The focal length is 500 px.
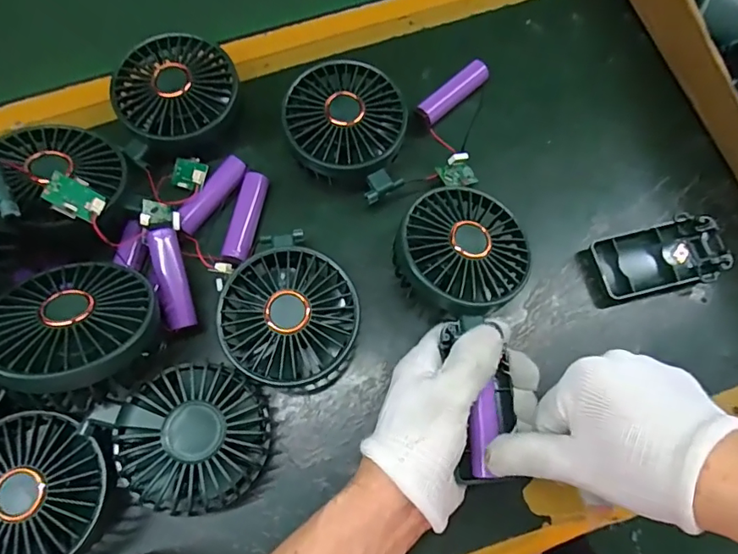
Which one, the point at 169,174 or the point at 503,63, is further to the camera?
the point at 503,63

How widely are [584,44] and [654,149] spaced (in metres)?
0.109

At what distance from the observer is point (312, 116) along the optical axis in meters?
0.357

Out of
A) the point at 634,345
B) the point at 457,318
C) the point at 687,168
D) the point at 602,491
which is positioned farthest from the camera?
the point at 687,168

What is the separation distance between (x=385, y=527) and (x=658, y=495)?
0.130 metres

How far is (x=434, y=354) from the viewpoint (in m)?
0.306

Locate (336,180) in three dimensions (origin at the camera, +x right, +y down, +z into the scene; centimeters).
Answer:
(-2.3, -6.9, 36.1)

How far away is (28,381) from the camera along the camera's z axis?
0.813 ft

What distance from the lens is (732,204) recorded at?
38.7 cm

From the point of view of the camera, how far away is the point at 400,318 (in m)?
0.358

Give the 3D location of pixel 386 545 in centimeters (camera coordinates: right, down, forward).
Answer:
(0.9, 14.1, 26.3)

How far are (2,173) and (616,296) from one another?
37.9cm

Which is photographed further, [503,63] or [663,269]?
[503,63]

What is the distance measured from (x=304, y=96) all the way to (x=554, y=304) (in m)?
0.237

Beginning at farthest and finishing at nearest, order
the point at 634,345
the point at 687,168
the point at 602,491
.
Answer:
the point at 687,168 → the point at 634,345 → the point at 602,491

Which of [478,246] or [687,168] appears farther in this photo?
[687,168]

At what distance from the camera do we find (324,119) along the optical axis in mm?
356

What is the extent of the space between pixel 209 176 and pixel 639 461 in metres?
0.314

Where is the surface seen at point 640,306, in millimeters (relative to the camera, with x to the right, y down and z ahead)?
(197, 21, 365)

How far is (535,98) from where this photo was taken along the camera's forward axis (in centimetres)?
41.4

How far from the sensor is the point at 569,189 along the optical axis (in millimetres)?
390

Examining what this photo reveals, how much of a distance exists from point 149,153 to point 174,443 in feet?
0.672

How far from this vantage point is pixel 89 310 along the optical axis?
0.904ft
